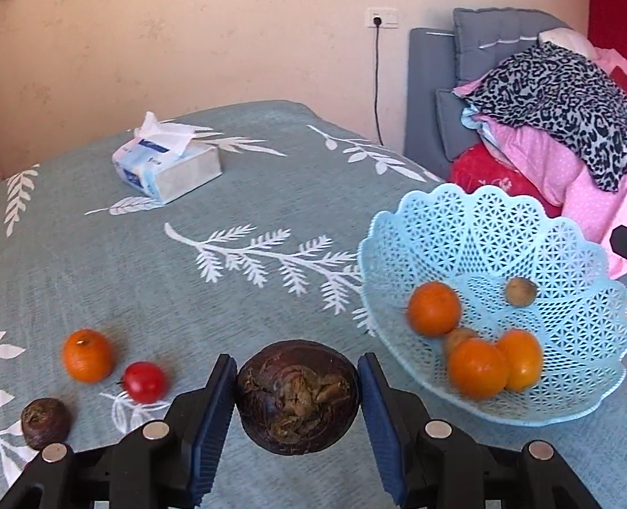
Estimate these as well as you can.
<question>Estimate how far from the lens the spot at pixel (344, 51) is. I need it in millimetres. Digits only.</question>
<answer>1273</answer>
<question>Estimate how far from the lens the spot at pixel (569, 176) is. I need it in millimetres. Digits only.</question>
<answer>978</answer>
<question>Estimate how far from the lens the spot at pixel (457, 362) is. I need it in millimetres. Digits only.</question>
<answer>186</answer>
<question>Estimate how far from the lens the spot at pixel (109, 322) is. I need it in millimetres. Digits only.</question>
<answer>252</answer>
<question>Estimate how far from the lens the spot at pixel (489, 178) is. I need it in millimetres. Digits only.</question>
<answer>1312</answer>
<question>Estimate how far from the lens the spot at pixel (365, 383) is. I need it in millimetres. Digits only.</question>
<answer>105</answer>
